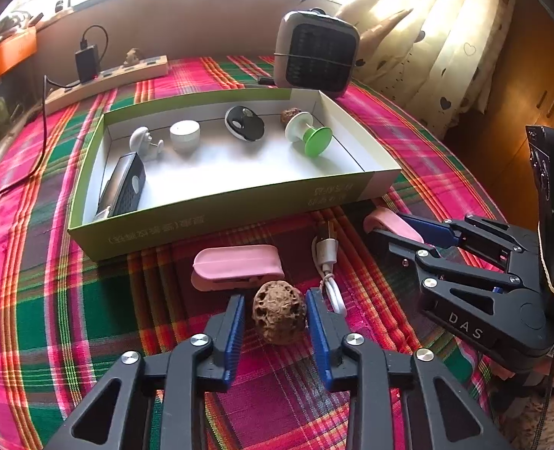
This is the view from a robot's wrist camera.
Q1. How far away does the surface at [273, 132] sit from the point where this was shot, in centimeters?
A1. approximately 23 cm

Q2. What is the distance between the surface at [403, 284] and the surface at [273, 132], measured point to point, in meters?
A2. approximately 0.19 m

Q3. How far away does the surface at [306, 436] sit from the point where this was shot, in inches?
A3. approximately 3 in

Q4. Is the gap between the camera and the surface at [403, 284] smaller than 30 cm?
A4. yes

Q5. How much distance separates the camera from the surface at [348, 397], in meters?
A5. approximately 0.10 m

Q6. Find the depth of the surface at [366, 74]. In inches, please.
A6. approximately 21 in

